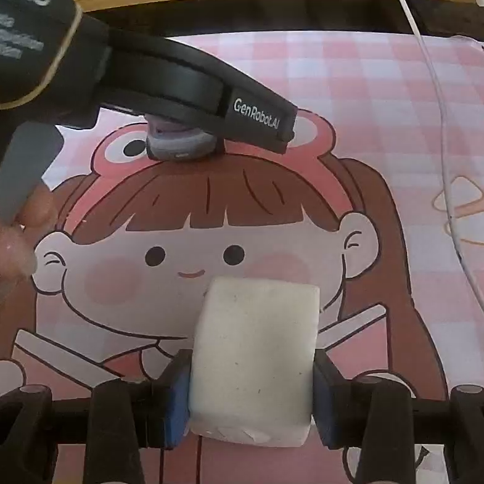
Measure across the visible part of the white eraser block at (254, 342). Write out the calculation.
Real span ≈ 5.1 cm
Opposite edges: (247, 444), (260, 278)
Span in pixels = √((260 − 247)² + (444 − 278)²) = 167 px
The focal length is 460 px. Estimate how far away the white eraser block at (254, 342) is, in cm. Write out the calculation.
Depth = focal length × real span / span in pixels = 460 × 5.1 / 167 = 14.0 cm
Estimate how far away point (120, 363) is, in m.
0.18
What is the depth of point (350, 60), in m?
0.30
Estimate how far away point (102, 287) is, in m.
0.20
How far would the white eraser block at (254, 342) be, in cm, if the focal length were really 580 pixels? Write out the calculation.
Depth = focal length × real span / span in pixels = 580 × 5.1 / 167 = 17.7 cm
